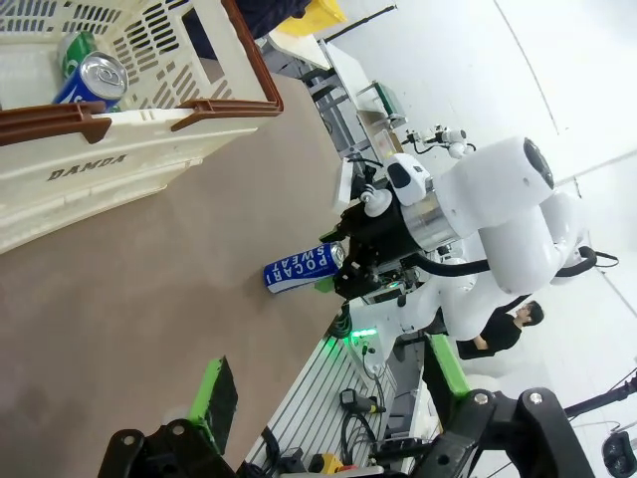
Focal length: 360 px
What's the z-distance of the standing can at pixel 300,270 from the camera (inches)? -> Relative to the camera, the standing can at pixel 300,270 sits at a depth of 21 inches.
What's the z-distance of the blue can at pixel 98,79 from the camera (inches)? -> Relative to the camera, the blue can at pixel 98,79 sits at a depth of 9 inches.
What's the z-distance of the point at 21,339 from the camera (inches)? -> Relative to the camera, the point at 21,339 sits at a depth of 9 inches.
